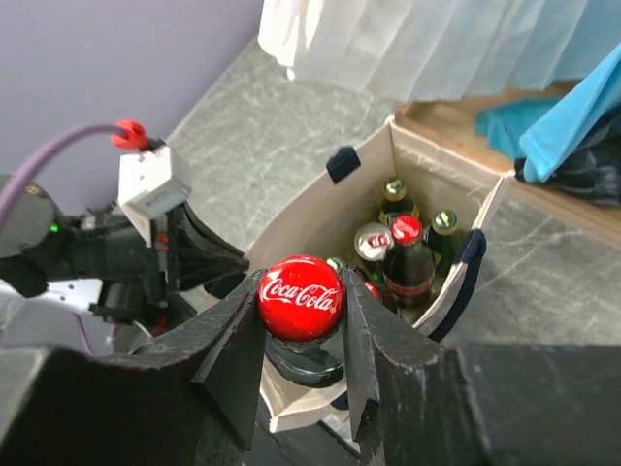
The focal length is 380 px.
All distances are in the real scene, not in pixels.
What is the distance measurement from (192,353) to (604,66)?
0.390 meters

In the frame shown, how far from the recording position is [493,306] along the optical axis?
1.864 feet

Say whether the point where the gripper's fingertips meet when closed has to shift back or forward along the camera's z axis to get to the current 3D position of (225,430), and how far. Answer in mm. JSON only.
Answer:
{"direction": "back", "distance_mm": 62}

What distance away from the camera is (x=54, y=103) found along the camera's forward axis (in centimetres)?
66.3

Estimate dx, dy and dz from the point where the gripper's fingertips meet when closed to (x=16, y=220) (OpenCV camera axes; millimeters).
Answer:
(-190, -25, 95)

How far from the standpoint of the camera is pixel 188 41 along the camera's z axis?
2.632ft

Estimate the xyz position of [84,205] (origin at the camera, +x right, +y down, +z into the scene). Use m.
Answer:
(-0.496, -0.054, 0.805)

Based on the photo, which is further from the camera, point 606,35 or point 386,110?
point 386,110

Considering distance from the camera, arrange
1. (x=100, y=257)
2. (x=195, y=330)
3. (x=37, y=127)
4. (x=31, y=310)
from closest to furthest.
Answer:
1. (x=195, y=330)
2. (x=100, y=257)
3. (x=37, y=127)
4. (x=31, y=310)

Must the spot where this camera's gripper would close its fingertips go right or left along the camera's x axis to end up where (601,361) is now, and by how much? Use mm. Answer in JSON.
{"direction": "right", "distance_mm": 30}

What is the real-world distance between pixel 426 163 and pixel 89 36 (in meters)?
0.623

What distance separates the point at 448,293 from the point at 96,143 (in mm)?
717

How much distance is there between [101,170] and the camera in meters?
0.796

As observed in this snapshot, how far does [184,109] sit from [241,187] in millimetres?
282

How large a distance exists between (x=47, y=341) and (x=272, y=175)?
1.809 ft

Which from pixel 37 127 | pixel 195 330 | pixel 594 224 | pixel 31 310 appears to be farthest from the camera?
pixel 31 310

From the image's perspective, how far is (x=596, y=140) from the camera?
402mm

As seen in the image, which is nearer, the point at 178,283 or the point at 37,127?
the point at 178,283

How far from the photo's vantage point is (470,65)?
1.693ft

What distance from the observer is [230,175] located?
76.7 cm

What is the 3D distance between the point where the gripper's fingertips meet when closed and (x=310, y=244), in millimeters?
356

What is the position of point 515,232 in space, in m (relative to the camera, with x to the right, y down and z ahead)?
(0.312, 0.003, 0.598)

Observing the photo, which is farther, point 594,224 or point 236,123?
point 236,123

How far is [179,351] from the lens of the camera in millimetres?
71

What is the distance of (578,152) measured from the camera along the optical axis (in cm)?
43.0

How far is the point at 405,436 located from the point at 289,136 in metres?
0.746

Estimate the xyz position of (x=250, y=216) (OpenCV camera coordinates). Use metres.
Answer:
(-0.127, -0.028, 0.723)
